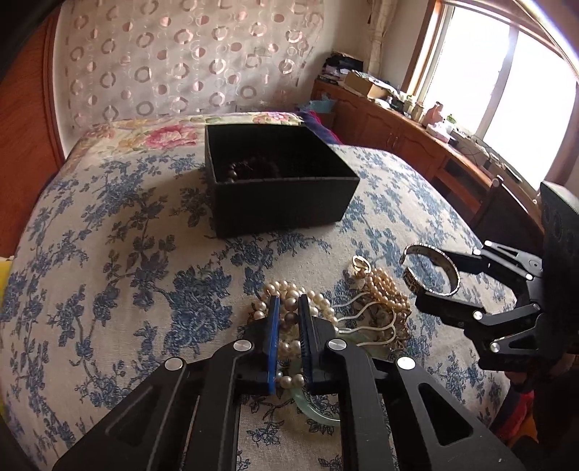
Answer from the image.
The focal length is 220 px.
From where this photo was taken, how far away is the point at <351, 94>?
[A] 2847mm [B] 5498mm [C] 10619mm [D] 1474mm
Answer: [D]
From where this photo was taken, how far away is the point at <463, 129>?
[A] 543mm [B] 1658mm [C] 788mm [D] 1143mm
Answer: [D]
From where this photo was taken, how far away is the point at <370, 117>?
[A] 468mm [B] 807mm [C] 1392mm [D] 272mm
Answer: [C]
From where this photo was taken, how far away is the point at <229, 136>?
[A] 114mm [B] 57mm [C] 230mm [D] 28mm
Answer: [C]
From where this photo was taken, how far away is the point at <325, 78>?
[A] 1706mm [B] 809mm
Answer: [A]
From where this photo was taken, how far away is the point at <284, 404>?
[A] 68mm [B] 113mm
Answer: [B]
